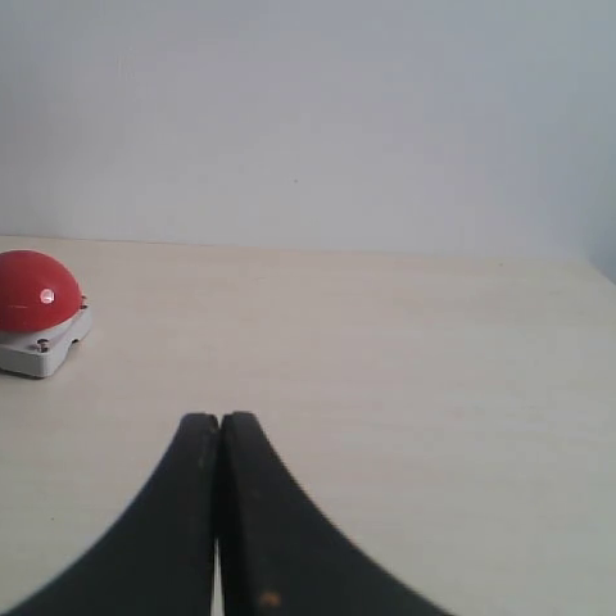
Query: side-to-side offset of the red button from fingertips
[mm]
Result: 141 left
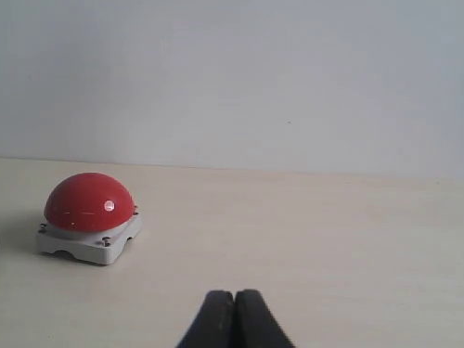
Query: side-to-side offset of the red button from fingertips
[mm]
Result: 139 left
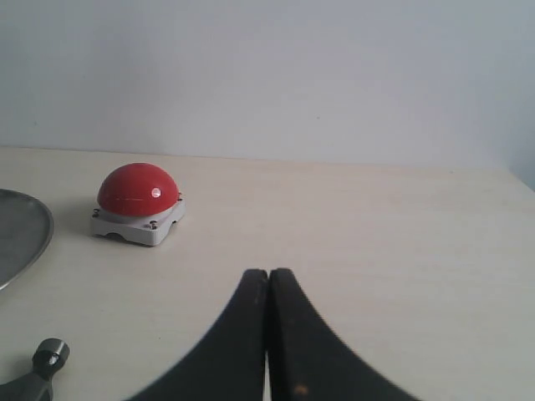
Query: side-to-side offset of the red button from fingertips
[mm]
Result: 139 left
